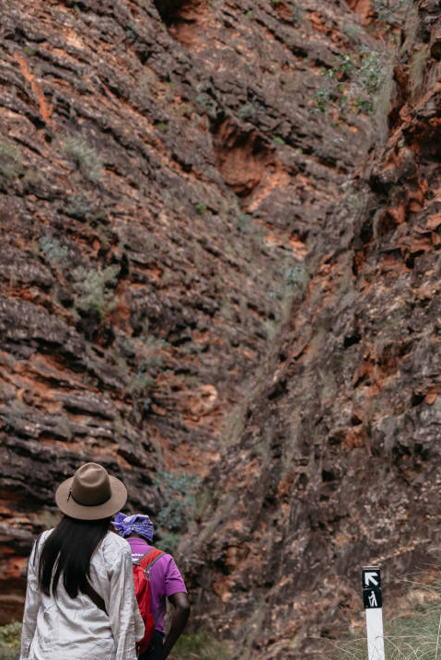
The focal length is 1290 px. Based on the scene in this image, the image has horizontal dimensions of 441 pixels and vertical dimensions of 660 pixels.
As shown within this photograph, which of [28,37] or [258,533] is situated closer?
[258,533]

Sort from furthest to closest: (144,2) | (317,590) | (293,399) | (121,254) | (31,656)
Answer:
(144,2)
(121,254)
(293,399)
(317,590)
(31,656)

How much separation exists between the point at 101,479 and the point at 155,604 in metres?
0.90

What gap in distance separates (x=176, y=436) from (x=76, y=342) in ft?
5.48

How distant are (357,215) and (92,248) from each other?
3.01 m

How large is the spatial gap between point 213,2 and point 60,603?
13375 mm

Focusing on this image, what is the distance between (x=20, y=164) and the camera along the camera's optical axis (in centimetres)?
1194

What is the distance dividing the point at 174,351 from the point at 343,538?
5.42 metres

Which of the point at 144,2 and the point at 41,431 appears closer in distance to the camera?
the point at 41,431

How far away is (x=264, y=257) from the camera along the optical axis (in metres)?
15.6

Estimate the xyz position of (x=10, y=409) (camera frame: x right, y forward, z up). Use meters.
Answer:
(-1.64, 10.35, -0.61)

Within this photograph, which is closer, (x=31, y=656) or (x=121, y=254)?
(x=31, y=656)

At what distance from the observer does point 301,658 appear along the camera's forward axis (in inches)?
313

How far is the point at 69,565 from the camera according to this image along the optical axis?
17.9ft

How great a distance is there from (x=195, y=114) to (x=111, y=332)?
4546mm

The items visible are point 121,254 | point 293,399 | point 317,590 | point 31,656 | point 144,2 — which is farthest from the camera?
point 144,2

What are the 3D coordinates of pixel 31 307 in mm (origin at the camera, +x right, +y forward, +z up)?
(-1618, 11224, 198)

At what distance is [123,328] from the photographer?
12.8m

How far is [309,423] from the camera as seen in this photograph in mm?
9479

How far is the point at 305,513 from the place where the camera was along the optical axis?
29.2ft

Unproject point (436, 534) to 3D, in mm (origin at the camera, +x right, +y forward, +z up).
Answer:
(1207, 7327, -1129)

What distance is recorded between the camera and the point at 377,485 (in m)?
8.06

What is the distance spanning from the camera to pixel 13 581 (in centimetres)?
1009
